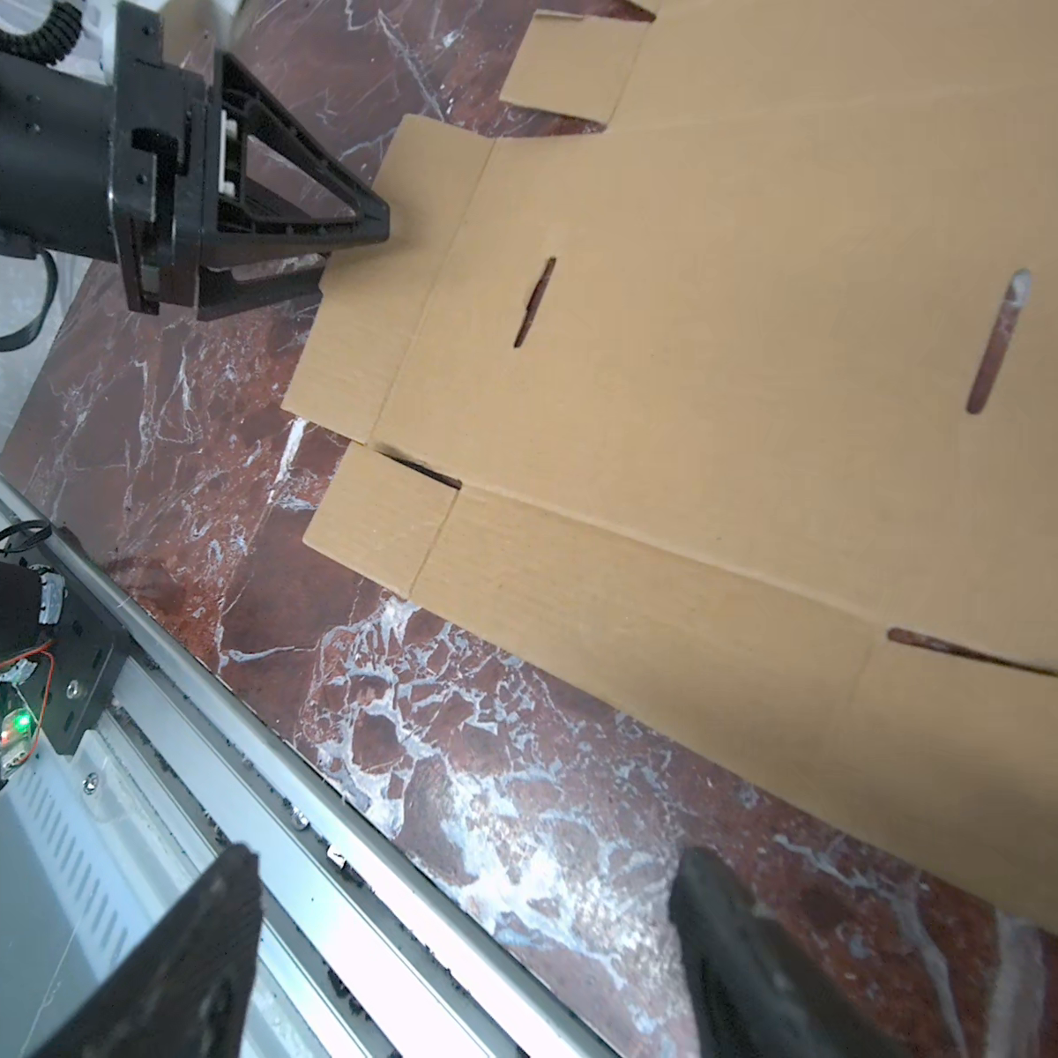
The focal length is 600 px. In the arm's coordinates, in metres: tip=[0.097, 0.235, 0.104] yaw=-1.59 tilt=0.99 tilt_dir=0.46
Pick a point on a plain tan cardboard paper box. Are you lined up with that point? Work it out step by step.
Plain tan cardboard paper box: at (736, 490)
Going straight down, the gripper lands at: (645, 832)
Offset right in the picture: about 0.038 m
Offset up in the picture: about 0.090 m
Picture right, in the arm's axes = (cos(yaw), sin(yaw)) = (cos(-1.59), sin(-1.59)) = (-0.019, -1.000)
Picture up, in the arm's axes = (-sin(yaw), cos(yaw)) = (1.000, -0.019)
Move = offset right * picture right + offset up * picture up = 0.038 * (-0.019, -1.000) + 0.090 * (1.000, -0.019) = (0.089, -0.040) m
New position = tip + move = (0.097, 0.235) + (0.089, -0.040) = (0.186, 0.195) m
Distance to move = sqrt(0.089^2 + (-0.040)^2) = 0.098 m
Lined up (within 0.02 m)? 0.098 >= 0.02, so no
